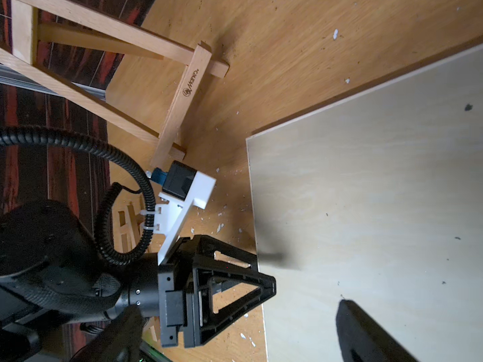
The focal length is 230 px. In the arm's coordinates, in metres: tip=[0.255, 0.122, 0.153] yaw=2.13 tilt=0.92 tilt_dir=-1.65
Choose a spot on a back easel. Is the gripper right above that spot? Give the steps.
Back easel: pixel (124, 38)
Where the gripper would land: (355, 255)
Error right in the picture ≈ -0.227 m
Error up in the picture ≈ 0.228 m
Picture right, in the arm's axes = (cos(yaw), sin(yaw)) = (cos(2.13), sin(2.13)) = (-0.531, 0.848)
Picture up, in the arm's axes = (-sin(yaw), cos(yaw)) = (-0.848, -0.531)
Move = error right × picture right + error up × picture up = -0.227 × (-0.531, 0.848) + 0.228 × (-0.848, -0.531) = (-0.073, -0.314) m
Target = tip + move = (0.255, 0.122) + (-0.073, -0.314) = (0.182, -0.192) m
Distance to move = √((-0.073)² + (-0.314)²) = 0.322 m
Lined up (within 0.02 m)? 0.322 ≥ 0.02, so no
